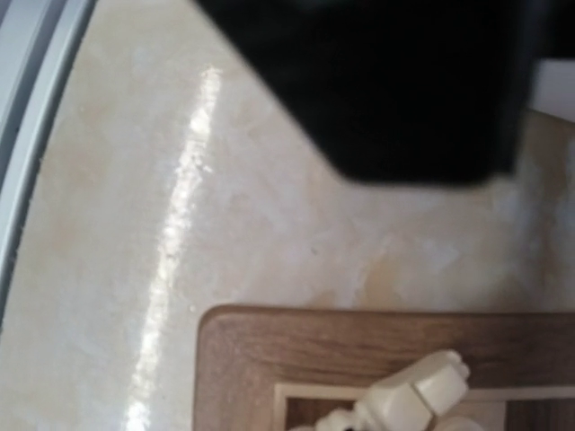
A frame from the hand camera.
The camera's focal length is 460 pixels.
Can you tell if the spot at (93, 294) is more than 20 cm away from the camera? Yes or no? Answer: No.
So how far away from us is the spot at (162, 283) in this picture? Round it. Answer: The distance between the lens and the spot at (162, 283) is 15 cm.
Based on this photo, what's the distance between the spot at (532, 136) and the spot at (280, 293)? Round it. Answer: distance from the spot at (532, 136) to the spot at (280, 293) is roughly 10 cm
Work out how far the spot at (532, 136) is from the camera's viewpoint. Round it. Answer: From the viewpoint of this photo, the spot at (532, 136) is 15 cm away.
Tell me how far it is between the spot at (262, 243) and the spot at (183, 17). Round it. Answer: The spot at (262, 243) and the spot at (183, 17) sit about 9 cm from each other.
